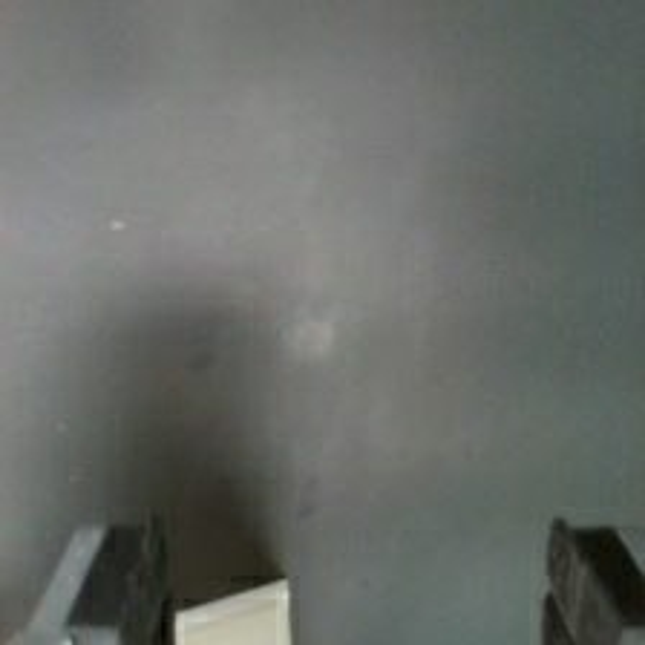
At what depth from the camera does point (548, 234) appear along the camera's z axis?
0.471 ft

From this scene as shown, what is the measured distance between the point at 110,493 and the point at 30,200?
59mm

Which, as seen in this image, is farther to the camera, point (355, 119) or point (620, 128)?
point (620, 128)

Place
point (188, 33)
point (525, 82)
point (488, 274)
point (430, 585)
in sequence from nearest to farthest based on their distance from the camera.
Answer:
point (188, 33)
point (525, 82)
point (488, 274)
point (430, 585)

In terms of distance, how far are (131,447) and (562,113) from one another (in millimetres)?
136

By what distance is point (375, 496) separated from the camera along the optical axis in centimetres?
17.1

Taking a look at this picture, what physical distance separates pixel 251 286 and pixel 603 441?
156 millimetres

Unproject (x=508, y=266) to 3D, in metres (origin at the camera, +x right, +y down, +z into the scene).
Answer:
(0.057, -0.009, 0.144)

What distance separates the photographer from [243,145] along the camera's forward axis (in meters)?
0.110

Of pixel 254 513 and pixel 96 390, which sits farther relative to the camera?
pixel 254 513

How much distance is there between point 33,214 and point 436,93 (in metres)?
0.098

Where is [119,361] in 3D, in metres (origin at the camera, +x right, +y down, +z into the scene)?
(-0.057, 0.007, 0.125)

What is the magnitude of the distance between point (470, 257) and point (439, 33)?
0.044 meters

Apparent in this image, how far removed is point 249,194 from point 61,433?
6.7 centimetres

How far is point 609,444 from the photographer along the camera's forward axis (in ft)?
0.635

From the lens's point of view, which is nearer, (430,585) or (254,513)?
(254,513)

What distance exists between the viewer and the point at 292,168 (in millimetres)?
115

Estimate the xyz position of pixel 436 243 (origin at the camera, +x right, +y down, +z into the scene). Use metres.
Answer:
(0.032, -0.012, 0.134)

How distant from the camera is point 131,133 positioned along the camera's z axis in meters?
0.104

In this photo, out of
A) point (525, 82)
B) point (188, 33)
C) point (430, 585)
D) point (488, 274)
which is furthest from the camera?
point (430, 585)

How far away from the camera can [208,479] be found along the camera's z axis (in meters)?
0.149

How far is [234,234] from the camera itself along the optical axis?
11.8 cm

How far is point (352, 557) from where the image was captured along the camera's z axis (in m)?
0.182
